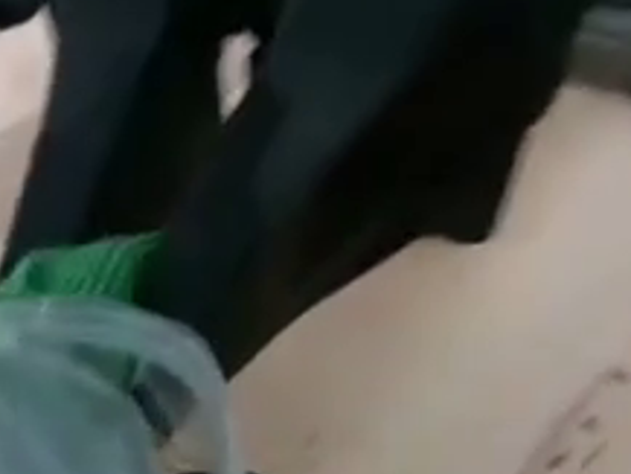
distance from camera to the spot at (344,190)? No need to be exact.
5 inches
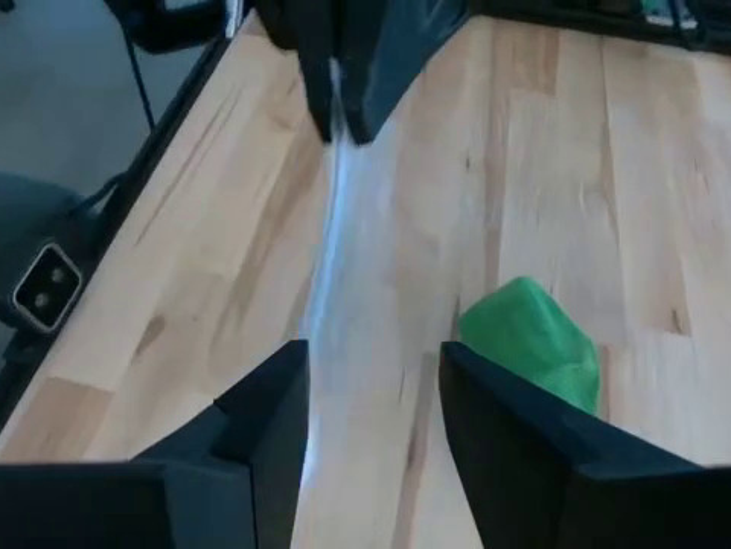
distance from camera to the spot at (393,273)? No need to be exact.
14 inches
